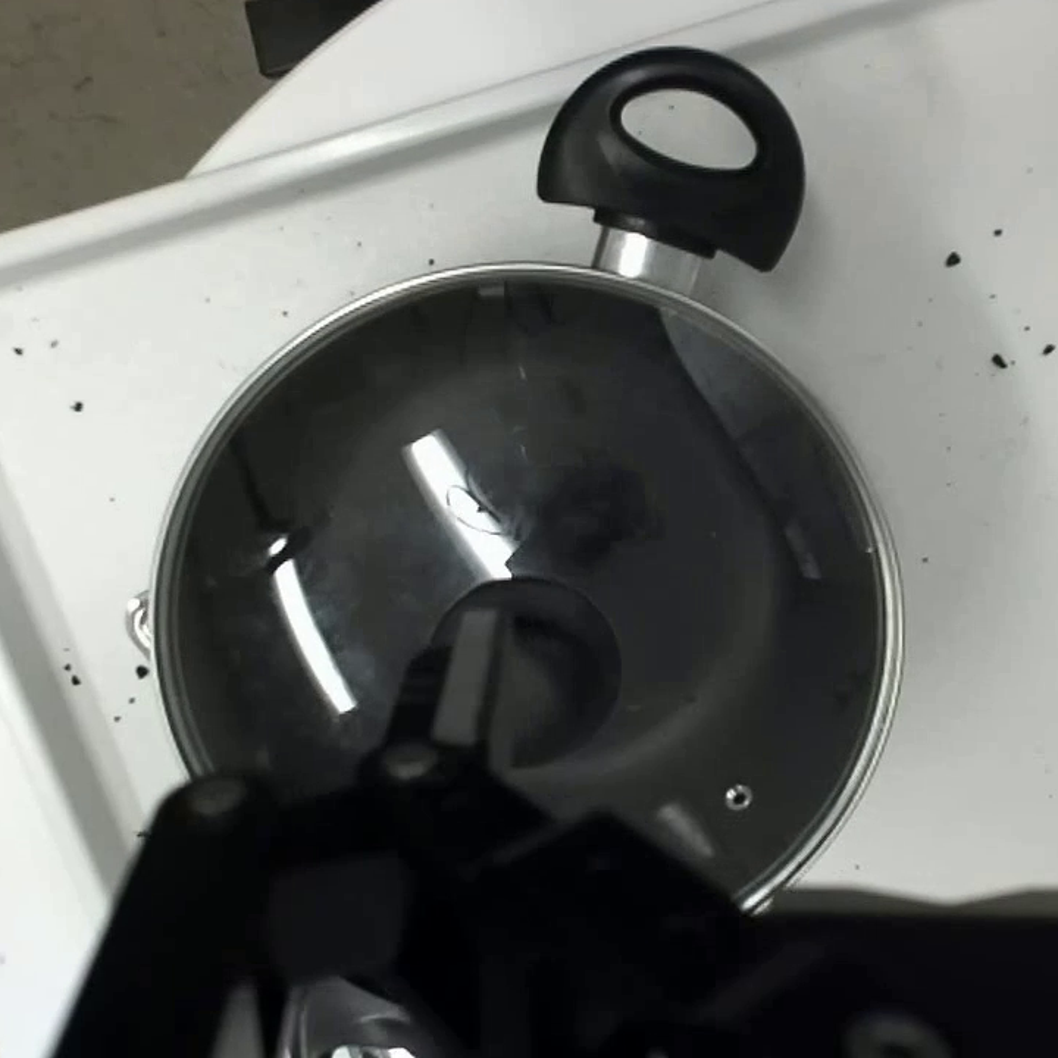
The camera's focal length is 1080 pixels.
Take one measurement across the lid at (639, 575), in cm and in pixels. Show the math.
Real size: about 25.0 cm
Edges: (190, 480), (884, 628)
Size in the image = sqrt((884 - 190)^2 + (628 - 480)^2) = 710 px
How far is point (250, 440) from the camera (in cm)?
39.5
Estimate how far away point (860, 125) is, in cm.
41.7
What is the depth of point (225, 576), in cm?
41.5
